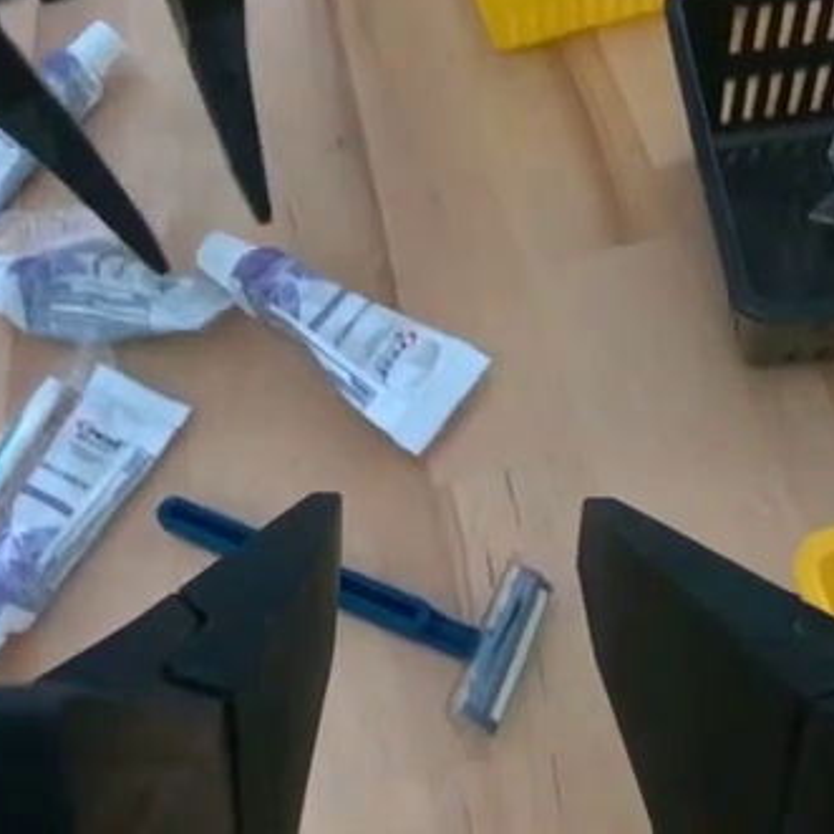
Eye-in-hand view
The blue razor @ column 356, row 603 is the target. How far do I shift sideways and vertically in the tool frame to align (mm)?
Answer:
Move the gripper 22 millimeters left and 76 millimeters down.
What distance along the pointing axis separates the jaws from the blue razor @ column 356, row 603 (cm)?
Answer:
Looks like 9 centimeters.
